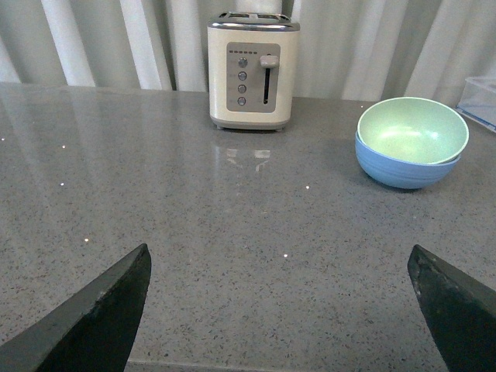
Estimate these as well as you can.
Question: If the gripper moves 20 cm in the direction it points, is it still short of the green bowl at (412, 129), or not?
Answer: yes

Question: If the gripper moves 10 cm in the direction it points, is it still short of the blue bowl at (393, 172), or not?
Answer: yes

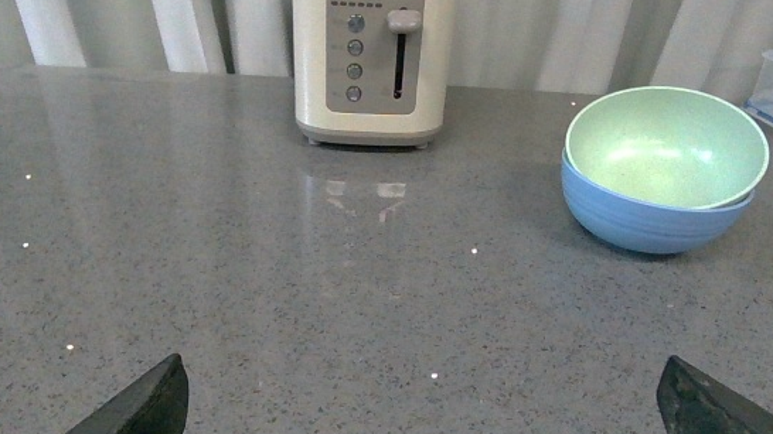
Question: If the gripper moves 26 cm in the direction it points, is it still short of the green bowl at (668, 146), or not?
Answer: yes

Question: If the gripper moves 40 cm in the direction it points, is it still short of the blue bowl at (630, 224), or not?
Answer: no

